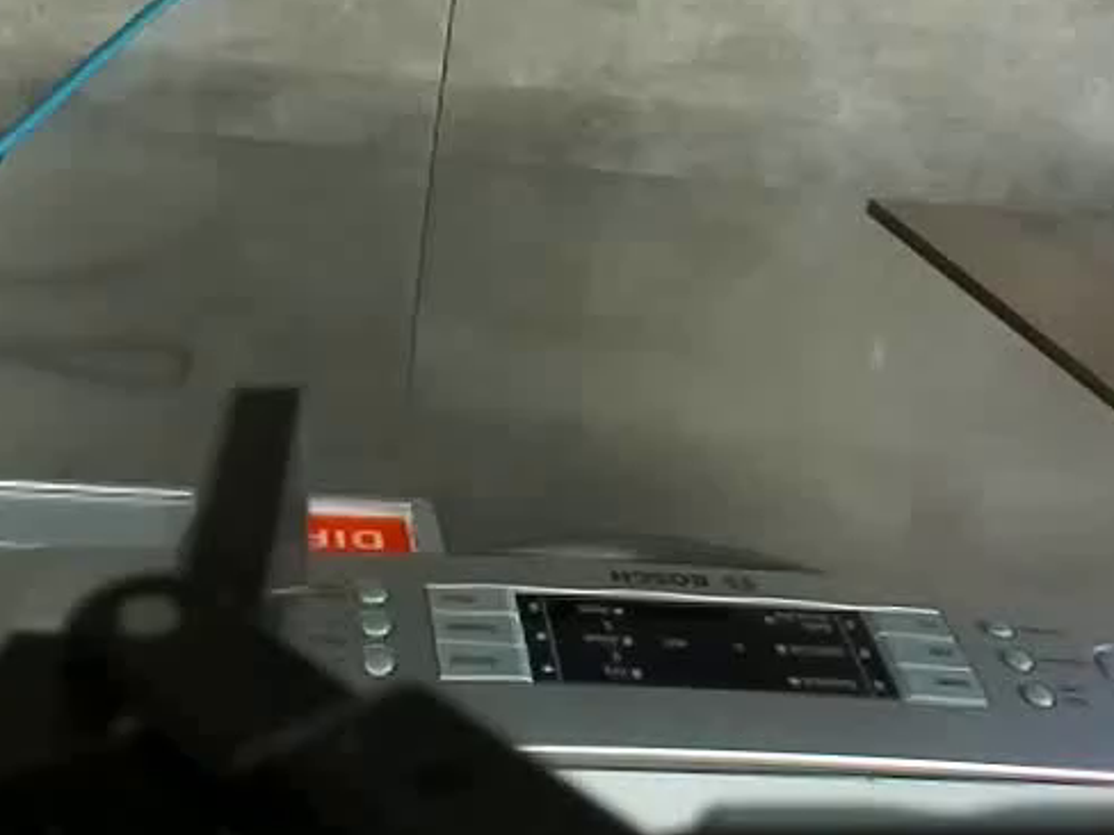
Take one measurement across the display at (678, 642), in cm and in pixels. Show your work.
True size ≈ 11.9 cm
Edge pixels: (526, 635), (879, 653)
Size in the image = √((879 − 526)² + (653 − 635)²) = 353 px
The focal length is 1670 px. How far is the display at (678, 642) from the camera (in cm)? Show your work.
Distance from the camera = focal length × true size ÷ size in the image = 1670 × 11.9 ÷ 353 = 56.3 cm
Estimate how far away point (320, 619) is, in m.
0.53
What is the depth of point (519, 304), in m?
0.91
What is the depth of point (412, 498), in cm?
64.4
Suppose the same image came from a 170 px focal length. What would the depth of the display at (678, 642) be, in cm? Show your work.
Distance from the camera = focal length × true size ÷ size in the image = 170 × 11.9 ÷ 353 = 5.7 cm
